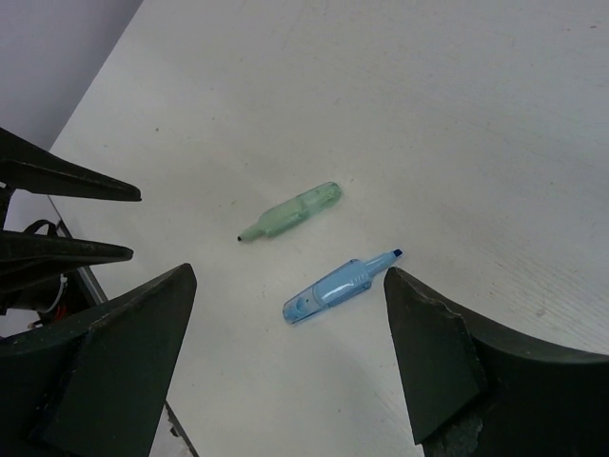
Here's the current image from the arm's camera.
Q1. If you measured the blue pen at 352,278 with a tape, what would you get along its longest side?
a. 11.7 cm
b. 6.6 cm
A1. a

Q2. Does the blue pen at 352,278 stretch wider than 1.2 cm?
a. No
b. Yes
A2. b

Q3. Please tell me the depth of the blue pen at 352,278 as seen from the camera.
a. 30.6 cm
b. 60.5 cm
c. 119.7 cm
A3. a

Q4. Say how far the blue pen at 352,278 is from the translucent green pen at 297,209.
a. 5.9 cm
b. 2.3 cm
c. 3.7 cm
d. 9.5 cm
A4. d

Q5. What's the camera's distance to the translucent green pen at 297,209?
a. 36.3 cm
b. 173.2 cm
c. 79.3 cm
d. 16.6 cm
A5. a

